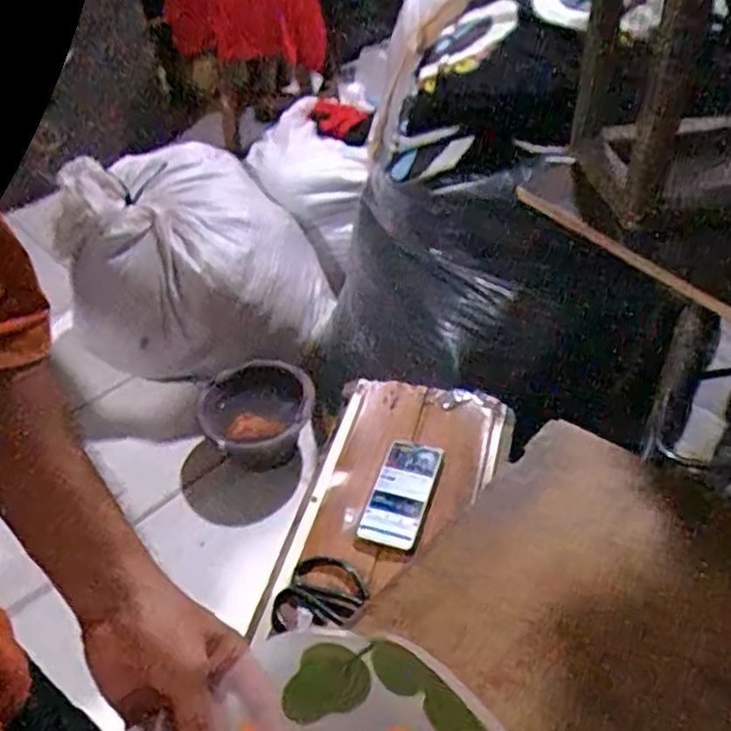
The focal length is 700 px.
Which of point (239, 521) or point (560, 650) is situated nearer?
point (560, 650)

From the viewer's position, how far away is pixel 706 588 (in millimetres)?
568

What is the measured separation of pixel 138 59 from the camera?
8.501ft

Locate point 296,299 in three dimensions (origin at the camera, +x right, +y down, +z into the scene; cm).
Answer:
(-16.1, -15.5, 165.0)

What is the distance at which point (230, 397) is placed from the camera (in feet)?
5.329

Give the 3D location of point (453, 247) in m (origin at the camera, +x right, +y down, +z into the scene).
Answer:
(0.151, -0.204, 1.211)

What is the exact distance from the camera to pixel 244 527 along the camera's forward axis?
5.218 ft

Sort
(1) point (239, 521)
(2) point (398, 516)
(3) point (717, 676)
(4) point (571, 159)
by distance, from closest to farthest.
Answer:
(3) point (717, 676), (2) point (398, 516), (4) point (571, 159), (1) point (239, 521)

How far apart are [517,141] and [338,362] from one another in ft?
2.327

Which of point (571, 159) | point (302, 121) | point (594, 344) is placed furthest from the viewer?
point (302, 121)

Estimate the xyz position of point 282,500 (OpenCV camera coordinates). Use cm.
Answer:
(-18.9, 30.9, 161.0)

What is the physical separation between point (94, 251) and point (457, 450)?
105.5cm

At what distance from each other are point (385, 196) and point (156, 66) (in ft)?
5.517

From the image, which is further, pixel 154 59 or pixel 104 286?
pixel 154 59

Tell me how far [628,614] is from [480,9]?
1063mm

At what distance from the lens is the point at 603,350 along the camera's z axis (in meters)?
1.171

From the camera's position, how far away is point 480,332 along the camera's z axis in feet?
4.181

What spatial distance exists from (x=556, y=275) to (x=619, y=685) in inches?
27.50

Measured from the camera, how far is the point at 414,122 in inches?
46.58

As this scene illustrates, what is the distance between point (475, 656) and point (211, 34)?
2.452m

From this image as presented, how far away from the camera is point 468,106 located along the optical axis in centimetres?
114.2

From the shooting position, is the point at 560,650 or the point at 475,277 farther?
the point at 475,277

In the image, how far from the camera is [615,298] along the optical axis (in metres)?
1.073
